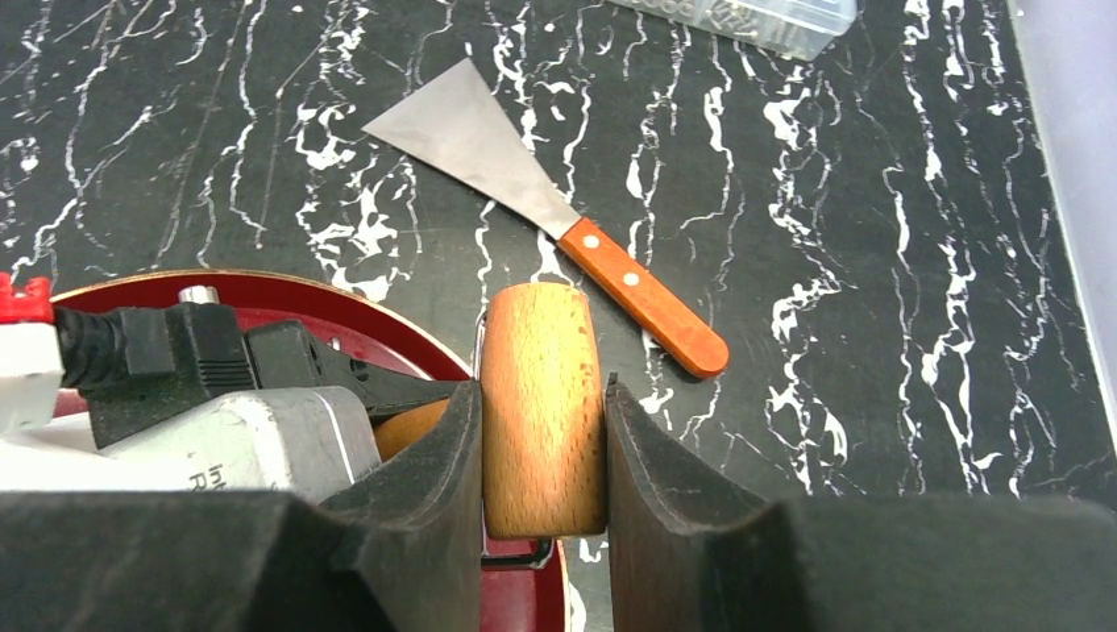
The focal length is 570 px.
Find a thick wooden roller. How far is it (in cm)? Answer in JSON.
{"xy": [540, 371], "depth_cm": 13.3}
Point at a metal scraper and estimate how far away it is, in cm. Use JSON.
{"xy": [448, 125], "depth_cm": 33.6}
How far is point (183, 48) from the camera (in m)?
0.315
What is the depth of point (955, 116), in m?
0.445
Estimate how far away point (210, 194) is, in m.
0.294
